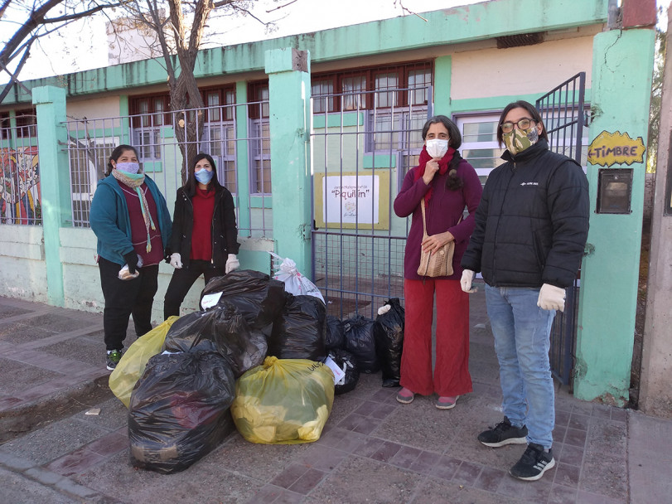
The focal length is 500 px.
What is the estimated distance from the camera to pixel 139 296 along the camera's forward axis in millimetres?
4492

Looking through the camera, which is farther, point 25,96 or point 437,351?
point 25,96

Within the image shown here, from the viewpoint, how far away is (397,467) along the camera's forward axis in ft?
9.14

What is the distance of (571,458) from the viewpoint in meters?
2.84

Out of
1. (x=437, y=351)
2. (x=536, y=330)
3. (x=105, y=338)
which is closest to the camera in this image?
(x=536, y=330)

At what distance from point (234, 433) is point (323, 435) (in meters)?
0.57

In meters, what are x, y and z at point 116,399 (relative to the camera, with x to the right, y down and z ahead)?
(-1.69, 1.13, 3.81)

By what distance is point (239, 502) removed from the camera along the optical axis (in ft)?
8.14

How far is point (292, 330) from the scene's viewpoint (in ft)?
12.1

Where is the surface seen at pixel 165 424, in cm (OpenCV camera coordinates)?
(-93, 94, 271)

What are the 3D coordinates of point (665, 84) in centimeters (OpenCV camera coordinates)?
(210, -106, 316)

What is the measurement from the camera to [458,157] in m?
3.44

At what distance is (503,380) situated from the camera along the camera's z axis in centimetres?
294

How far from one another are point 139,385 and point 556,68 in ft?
22.2

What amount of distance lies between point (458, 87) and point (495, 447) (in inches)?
236

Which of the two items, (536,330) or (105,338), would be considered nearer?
(536,330)

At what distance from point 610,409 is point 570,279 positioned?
1.59m

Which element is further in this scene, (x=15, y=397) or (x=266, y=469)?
(x=15, y=397)

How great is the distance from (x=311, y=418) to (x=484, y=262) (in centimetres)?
138

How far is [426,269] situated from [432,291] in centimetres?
23

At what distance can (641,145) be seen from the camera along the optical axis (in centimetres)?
319

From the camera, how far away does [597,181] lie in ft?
10.8

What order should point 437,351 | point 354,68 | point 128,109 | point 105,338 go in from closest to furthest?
point 437,351 → point 105,338 → point 354,68 → point 128,109
